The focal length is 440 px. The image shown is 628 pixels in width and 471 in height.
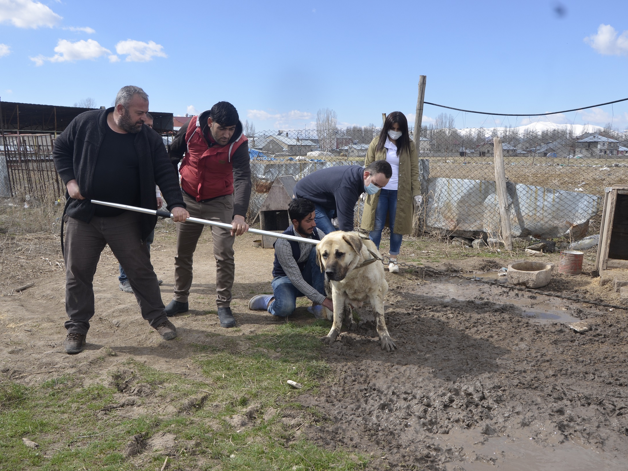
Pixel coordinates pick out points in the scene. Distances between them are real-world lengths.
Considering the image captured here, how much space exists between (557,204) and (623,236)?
1.17 m

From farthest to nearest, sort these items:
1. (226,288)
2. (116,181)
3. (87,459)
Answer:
(226,288) > (116,181) > (87,459)

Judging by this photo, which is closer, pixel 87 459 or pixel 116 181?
pixel 87 459

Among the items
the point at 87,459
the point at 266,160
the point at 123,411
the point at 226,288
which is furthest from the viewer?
the point at 266,160

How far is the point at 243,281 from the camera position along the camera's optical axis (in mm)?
5744

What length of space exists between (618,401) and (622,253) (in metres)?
4.56

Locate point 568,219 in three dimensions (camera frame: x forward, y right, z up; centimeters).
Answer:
(752, 423, 26)

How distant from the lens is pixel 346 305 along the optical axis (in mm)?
3901

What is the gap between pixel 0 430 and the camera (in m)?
2.43

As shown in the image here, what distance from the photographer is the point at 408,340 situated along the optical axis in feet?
12.5

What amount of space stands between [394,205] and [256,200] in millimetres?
4591

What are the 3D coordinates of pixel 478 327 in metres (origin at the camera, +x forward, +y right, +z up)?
(4.18, 1.53, -0.85)

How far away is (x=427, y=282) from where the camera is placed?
5.69 meters

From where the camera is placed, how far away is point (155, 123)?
1879cm

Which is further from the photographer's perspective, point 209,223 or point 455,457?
point 209,223

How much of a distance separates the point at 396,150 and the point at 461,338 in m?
2.68

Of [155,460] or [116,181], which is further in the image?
[116,181]

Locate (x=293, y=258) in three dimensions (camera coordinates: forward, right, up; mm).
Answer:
(4125, -193, -213)

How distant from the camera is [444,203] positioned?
8250 mm

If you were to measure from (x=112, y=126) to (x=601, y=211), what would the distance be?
24.6 feet

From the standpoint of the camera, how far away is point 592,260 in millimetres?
6739

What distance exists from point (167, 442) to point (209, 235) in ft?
22.2

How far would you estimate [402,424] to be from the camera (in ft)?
8.67
